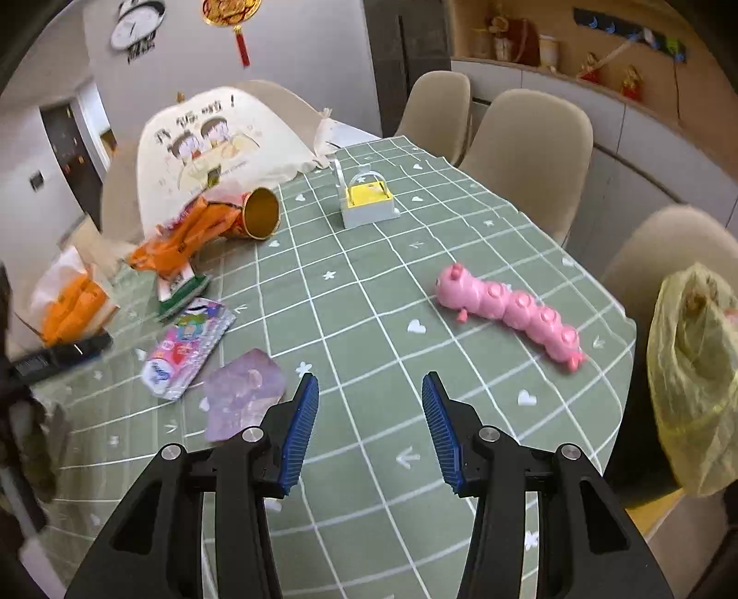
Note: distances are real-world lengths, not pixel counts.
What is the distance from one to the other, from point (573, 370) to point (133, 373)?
0.44m

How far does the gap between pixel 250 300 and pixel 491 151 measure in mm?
885

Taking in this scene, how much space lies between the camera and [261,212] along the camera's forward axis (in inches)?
13.38

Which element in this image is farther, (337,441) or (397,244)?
(397,244)

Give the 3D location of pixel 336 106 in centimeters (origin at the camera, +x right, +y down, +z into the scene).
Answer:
(-23.4, -142.1, 161.7)

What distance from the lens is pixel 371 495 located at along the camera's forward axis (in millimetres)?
158

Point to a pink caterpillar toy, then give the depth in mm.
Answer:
(510, 315), 213 mm

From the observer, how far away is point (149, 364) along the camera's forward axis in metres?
0.22

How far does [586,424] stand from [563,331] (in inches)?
3.06

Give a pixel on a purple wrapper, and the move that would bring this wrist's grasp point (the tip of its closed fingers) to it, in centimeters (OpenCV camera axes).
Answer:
[242,394], offset (-10.8, 3.5, 8.6)

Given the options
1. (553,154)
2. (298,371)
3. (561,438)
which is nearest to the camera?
(561,438)

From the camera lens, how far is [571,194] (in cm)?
59.5

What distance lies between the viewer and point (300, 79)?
1377 mm

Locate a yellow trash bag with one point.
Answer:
(692, 373)

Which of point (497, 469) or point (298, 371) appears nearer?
point (497, 469)

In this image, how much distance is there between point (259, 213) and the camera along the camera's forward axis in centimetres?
33.8

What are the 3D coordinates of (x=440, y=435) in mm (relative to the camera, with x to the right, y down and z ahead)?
(23, 42, 87)

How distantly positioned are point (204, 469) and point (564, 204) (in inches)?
35.01

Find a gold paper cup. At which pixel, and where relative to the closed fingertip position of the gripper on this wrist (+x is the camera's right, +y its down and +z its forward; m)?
[261,214], offset (-0.144, -0.161, 0.211)

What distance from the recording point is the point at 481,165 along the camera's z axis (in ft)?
2.73

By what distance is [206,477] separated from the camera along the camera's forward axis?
6.0 cm
